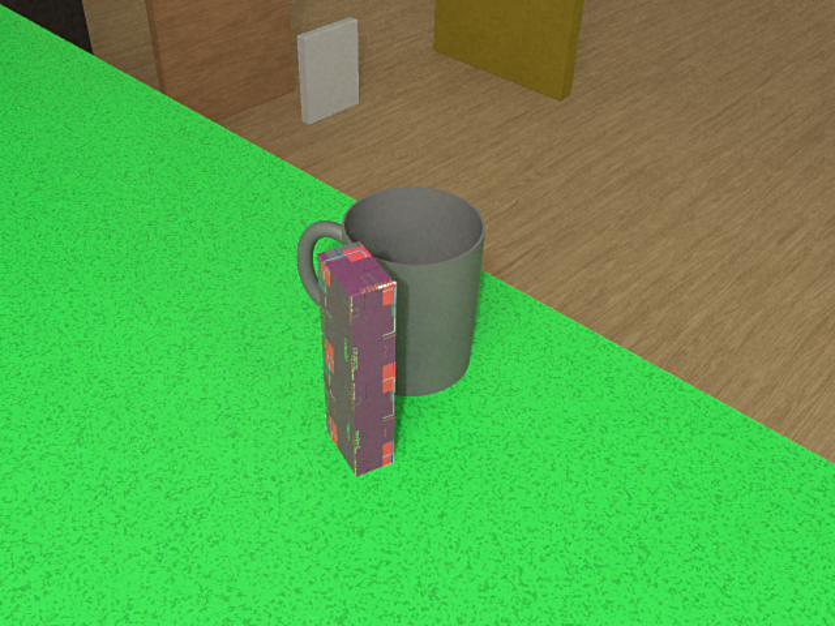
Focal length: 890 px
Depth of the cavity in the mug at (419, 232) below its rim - 8.9 centimetres
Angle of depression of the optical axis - 39°
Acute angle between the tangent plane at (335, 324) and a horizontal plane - 90°
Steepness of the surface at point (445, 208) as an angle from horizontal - 89°
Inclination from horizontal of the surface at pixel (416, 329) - 89°
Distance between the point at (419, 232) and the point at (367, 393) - 13.6 centimetres
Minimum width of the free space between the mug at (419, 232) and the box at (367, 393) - 2.2 centimetres
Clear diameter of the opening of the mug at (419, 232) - 7.6 centimetres
